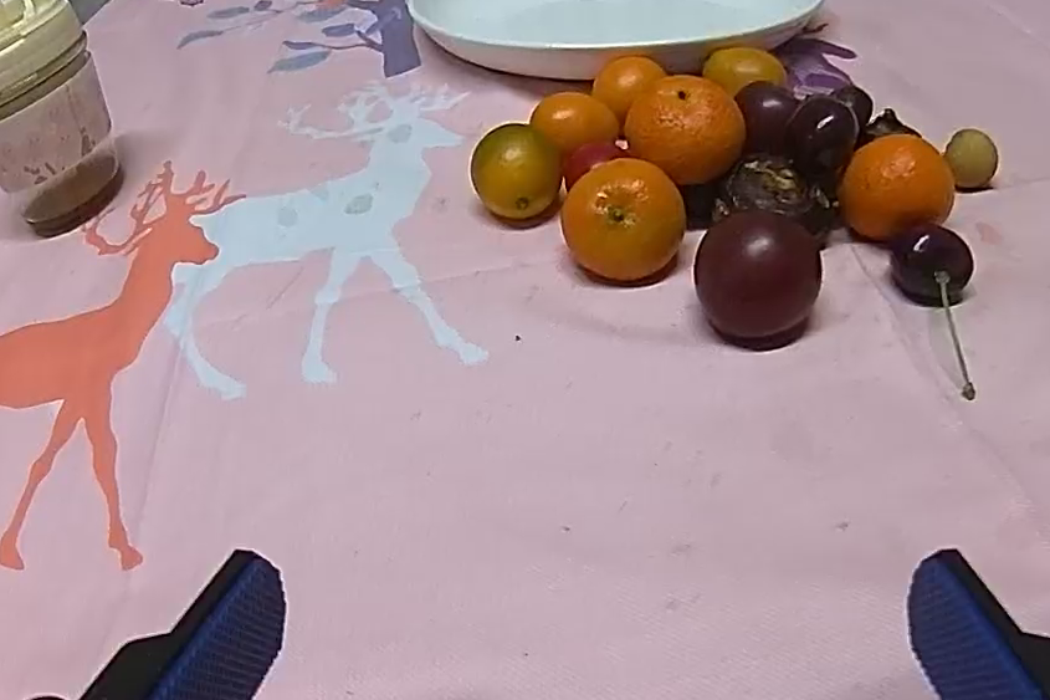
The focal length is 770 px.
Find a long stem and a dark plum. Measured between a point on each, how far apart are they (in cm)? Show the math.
Long stem: at (952, 333), depth ≈ 23.8 cm
Dark plum: at (757, 279), depth ≈ 22.9 cm
Offset across the image ≈ 7.3 cm
Depth offset = 23.8 − 22.9 = 0.9 cm
Total distance = √(offset across the image² + depth offset²) = √(7.3² + 0.9²) = 7.4 cm
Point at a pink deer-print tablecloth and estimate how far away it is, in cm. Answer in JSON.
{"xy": [481, 475], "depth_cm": 21.2}
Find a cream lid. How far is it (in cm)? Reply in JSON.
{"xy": [14, 44], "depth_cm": 26.8}
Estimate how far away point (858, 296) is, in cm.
25.6
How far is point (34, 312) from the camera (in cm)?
28.5
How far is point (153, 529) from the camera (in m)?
0.204
